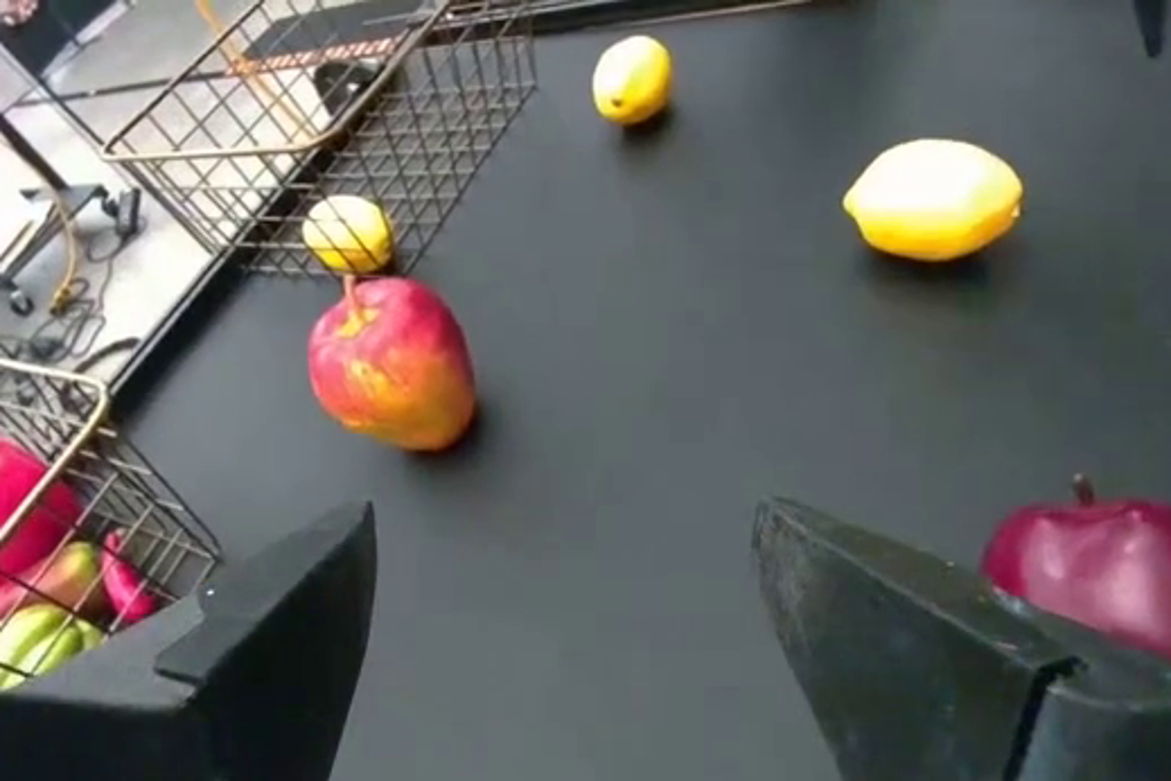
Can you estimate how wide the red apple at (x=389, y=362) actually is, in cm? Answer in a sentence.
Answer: Side to side, the width of the red apple at (x=389, y=362) is about 7.6 centimetres.
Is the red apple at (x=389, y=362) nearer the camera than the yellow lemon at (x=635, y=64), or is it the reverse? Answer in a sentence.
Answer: The nearer to the camera, of the red apple at (x=389, y=362) and the yellow lemon at (x=635, y=64), is the red apple.
